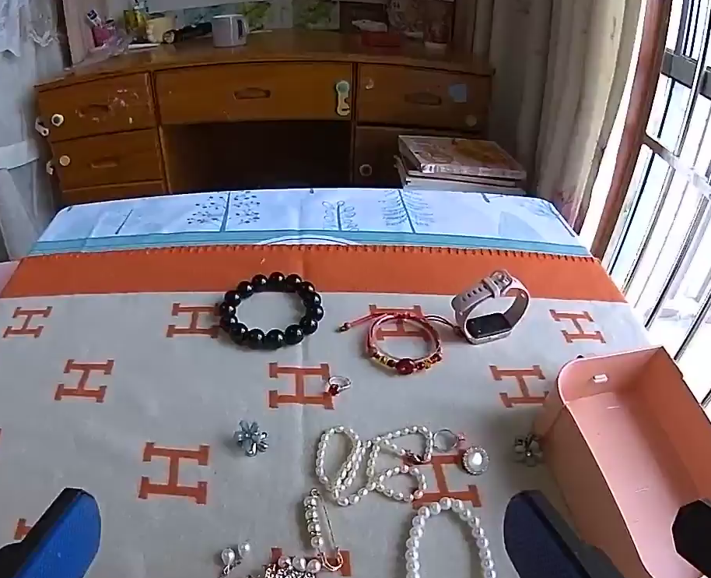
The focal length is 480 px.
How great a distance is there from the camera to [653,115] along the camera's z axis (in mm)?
828

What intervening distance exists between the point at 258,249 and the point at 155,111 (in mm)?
849

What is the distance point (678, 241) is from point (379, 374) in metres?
0.813

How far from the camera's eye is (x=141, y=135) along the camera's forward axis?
112.3 centimetres

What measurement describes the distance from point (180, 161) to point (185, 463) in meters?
1.149

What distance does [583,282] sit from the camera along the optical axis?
1.558ft

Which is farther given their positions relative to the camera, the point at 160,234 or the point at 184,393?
the point at 160,234

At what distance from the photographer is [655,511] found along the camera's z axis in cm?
26.8

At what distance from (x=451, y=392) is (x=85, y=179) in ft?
4.026

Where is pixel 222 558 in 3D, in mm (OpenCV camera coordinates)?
(-73, 150, 230)

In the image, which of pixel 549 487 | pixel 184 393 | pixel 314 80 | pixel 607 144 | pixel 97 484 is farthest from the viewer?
pixel 314 80

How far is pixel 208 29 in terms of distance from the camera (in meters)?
1.346

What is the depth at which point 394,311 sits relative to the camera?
412 mm

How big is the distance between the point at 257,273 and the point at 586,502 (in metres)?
0.338

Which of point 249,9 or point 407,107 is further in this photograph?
point 249,9

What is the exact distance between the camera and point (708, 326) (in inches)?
27.57

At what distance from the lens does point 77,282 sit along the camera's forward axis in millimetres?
427

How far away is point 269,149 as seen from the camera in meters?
1.407

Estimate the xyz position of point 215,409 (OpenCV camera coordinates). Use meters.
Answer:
(-0.098, 0.084, 0.319)

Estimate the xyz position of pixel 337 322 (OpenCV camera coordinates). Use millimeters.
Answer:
(-15, 28, 399)

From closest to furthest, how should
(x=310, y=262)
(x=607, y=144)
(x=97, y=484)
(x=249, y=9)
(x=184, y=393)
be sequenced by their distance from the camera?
(x=97, y=484) → (x=184, y=393) → (x=310, y=262) → (x=607, y=144) → (x=249, y=9)

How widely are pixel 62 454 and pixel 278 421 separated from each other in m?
0.159

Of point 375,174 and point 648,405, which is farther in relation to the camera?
point 375,174
